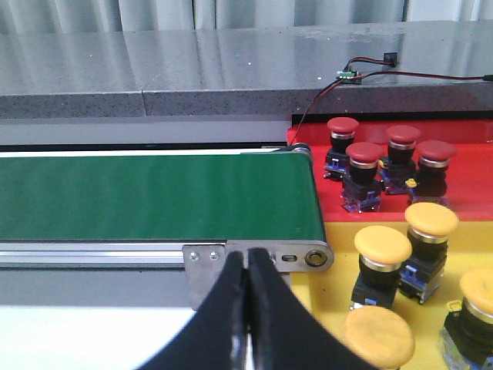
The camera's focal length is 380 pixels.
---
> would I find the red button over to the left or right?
right
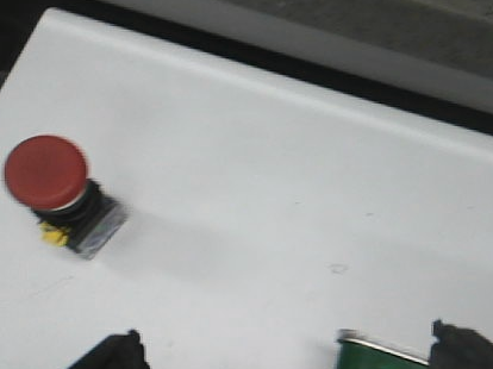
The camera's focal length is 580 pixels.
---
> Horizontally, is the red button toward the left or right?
left
